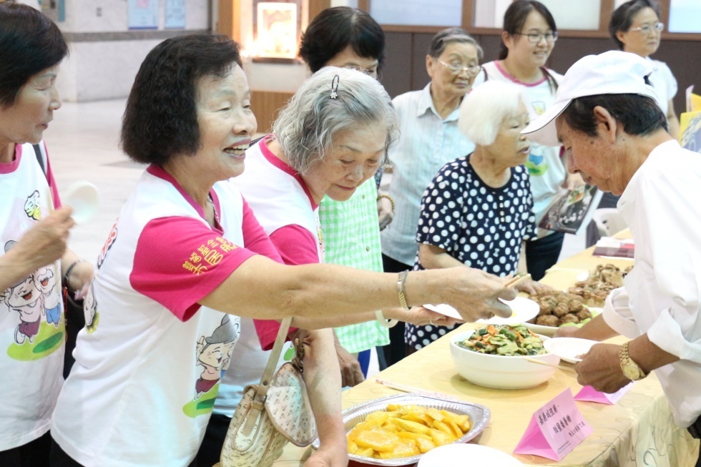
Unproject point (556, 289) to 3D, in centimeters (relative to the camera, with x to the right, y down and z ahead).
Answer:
(72, 19, 302)

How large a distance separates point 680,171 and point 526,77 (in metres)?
2.71

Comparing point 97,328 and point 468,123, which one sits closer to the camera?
point 97,328

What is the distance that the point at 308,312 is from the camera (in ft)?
4.81

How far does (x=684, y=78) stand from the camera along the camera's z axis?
7.39m

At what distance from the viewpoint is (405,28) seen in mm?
7713

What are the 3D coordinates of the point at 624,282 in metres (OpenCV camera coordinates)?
(0.60, 0.11, 1.89)

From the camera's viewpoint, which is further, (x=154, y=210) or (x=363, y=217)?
(x=363, y=217)

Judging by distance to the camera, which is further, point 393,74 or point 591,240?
point 393,74

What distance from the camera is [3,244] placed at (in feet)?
5.67

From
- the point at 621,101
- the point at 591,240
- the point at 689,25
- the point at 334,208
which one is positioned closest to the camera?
the point at 621,101

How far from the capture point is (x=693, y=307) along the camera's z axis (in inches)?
62.8

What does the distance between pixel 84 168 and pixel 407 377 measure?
760 cm

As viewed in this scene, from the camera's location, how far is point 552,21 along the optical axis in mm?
4375

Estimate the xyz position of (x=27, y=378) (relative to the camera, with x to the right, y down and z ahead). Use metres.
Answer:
(-0.68, 0.31, 1.79)

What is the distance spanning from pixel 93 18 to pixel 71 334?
44.8 ft

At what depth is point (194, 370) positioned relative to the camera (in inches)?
63.2

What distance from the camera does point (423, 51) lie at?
25.3ft

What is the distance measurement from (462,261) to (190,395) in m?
1.54

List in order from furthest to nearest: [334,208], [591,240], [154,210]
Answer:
[591,240]
[334,208]
[154,210]

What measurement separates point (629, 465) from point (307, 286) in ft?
3.52

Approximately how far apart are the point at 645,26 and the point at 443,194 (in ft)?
8.90

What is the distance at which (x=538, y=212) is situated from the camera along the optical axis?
3.95 m
